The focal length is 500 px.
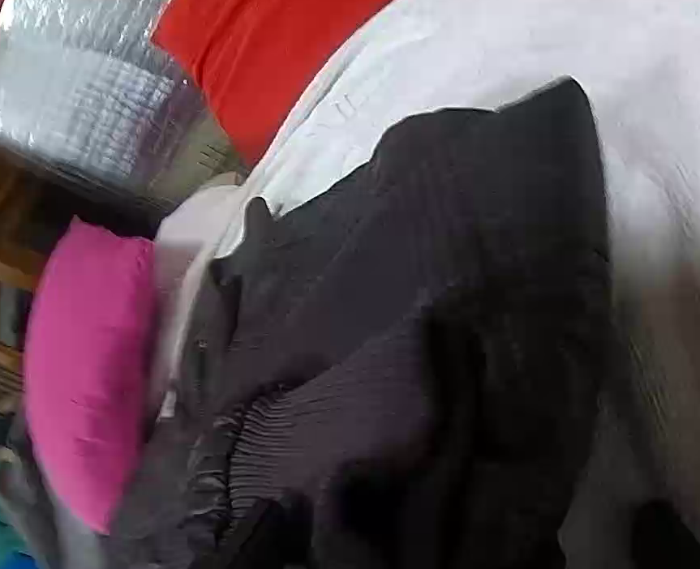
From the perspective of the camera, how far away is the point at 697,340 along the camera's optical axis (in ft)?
0.29

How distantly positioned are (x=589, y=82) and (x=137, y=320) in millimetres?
460

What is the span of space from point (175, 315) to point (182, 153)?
1.775 ft

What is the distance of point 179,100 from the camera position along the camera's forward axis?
0.86 metres

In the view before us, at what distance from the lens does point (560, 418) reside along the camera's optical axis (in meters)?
0.09

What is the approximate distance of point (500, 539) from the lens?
81 mm

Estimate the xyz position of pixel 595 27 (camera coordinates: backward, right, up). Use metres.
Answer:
(-0.165, 0.091, 0.109)

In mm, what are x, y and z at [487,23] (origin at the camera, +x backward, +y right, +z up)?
(-246, 68, 150)

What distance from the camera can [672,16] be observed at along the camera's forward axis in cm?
13.2

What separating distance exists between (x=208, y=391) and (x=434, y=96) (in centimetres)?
22.2

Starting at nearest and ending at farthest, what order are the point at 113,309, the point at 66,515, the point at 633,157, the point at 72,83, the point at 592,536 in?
1. the point at 592,536
2. the point at 633,157
3. the point at 113,309
4. the point at 66,515
5. the point at 72,83

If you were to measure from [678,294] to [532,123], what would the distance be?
2.33 inches

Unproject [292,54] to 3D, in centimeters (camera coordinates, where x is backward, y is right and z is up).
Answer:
(-56.4, -8.1, 28.1)

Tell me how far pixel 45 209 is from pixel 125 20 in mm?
448

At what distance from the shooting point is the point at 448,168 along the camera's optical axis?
137 millimetres

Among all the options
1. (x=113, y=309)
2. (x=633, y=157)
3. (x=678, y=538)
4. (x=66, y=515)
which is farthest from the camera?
(x=66, y=515)

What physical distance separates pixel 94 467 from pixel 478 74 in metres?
0.55

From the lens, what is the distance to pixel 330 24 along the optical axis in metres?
0.53

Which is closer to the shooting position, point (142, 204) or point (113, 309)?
point (113, 309)

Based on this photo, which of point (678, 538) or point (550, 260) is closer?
point (678, 538)

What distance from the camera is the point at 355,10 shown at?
20.11 inches

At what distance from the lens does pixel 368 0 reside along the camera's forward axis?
19.76 inches

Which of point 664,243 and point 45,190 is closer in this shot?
point 664,243
